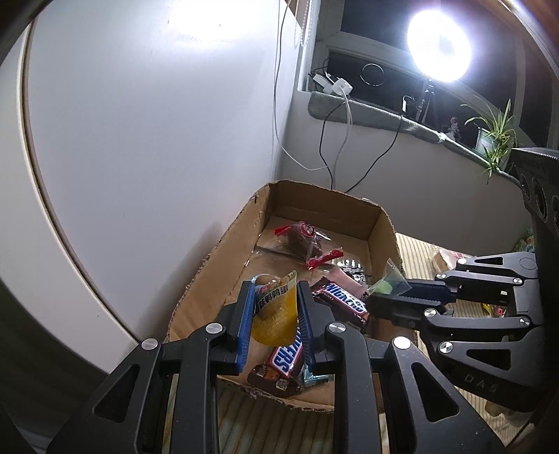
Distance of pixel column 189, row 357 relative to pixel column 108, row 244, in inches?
3.6 inches.
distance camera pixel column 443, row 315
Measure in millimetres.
86 millimetres.
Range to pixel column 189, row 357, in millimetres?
61 millimetres.
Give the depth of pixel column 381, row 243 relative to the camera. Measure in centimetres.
25.3 centimetres.
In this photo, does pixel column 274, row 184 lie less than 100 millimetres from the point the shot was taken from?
No.
